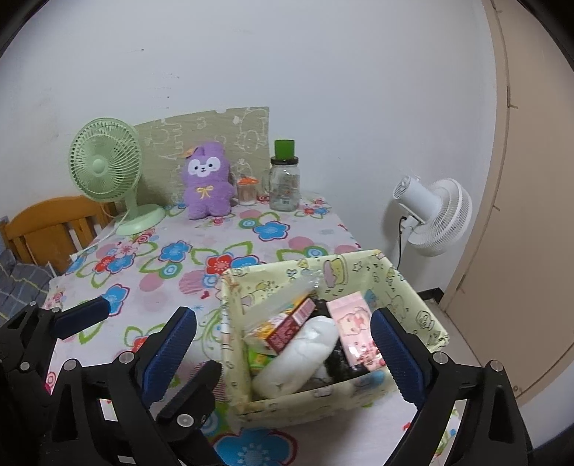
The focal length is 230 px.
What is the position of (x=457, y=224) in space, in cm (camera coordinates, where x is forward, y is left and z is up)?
(53.4, -50.4, 3.3)

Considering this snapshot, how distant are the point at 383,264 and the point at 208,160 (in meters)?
0.52

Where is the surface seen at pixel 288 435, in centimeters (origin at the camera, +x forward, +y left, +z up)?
(15.8, -0.3, -20.1)

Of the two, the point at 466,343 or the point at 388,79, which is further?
the point at 466,343

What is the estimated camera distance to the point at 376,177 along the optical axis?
749 millimetres

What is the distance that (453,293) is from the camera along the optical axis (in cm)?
105.2

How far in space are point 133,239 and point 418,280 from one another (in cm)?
128.1

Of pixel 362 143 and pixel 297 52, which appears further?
pixel 362 143

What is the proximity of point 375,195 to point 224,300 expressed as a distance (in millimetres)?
727

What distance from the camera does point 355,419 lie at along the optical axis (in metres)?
0.17

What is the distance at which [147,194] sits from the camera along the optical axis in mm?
648

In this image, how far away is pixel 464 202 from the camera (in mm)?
534

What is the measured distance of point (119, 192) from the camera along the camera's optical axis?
444 mm

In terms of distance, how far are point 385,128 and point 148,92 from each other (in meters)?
0.77

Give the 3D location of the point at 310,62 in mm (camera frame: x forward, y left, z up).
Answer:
(534, -72, 510)

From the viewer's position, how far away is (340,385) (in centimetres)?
12.8

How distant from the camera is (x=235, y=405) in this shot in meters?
0.11

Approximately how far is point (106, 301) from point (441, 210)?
31.42 inches

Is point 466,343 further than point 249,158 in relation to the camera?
Yes

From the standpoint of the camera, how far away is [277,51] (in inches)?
19.90

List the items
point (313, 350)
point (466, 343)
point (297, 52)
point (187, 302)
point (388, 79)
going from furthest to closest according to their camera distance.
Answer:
point (466, 343) > point (388, 79) > point (297, 52) > point (187, 302) > point (313, 350)

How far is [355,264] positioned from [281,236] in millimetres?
244

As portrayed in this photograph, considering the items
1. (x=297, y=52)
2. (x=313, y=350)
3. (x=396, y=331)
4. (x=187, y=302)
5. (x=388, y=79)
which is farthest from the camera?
(x=388, y=79)
